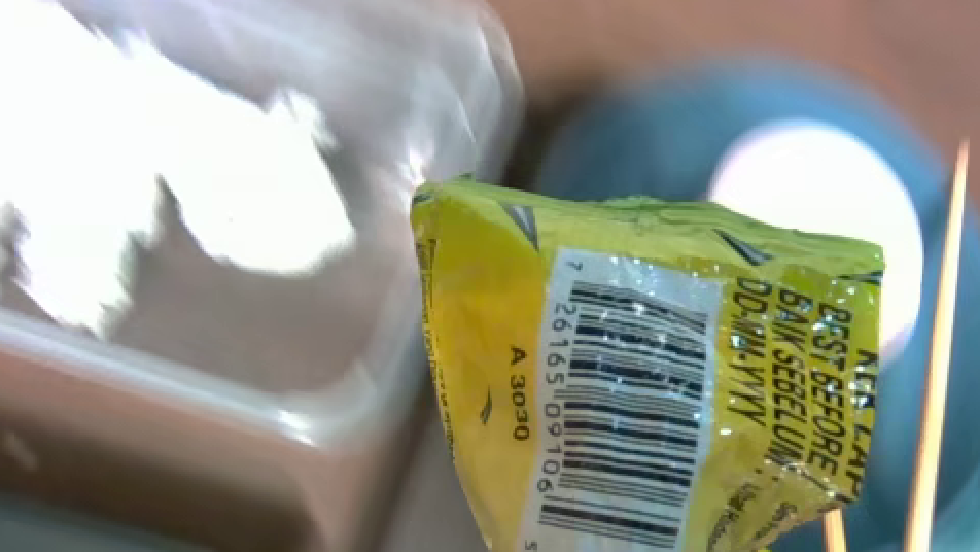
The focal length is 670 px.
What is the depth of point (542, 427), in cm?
7.0
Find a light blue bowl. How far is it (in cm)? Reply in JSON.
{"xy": [645, 145], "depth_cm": 27.7}
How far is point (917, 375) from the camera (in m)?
0.268
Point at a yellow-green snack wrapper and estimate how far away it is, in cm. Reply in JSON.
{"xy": [649, 326], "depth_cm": 7.1}
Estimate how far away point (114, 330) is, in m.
0.244
